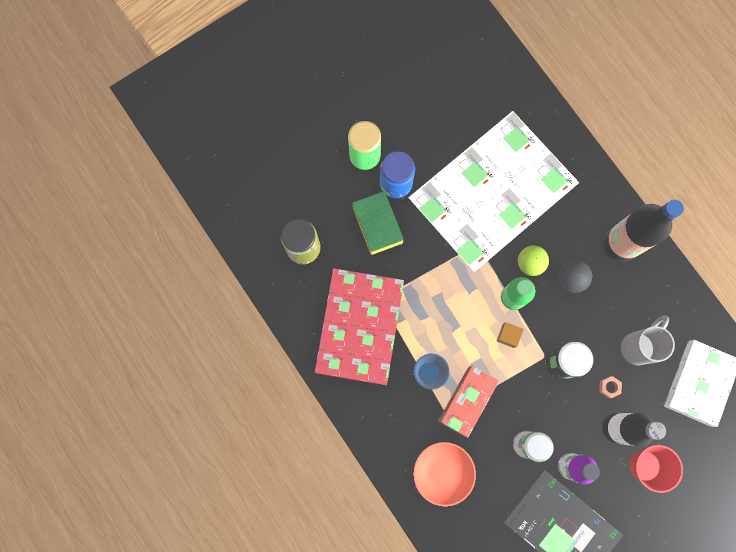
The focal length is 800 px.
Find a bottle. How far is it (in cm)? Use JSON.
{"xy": [517, 294], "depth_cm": 155.2}
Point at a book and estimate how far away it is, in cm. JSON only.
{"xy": [560, 520], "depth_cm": 157.5}
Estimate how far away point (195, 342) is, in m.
2.331
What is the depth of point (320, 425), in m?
2.290
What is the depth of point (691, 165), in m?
2.416
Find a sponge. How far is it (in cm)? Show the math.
Position in the image: (377, 222)
Edge pixels: (368, 197), (387, 248)
Size in the image = √((387 − 368)² + (248 − 197)²) = 54 px
Real size ≈ 11.5 cm
Distance = focal length × real size / size in the image = 800 × 11.5 / 54 = 170.4 cm
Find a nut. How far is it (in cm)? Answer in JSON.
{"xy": [616, 385], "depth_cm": 161.7}
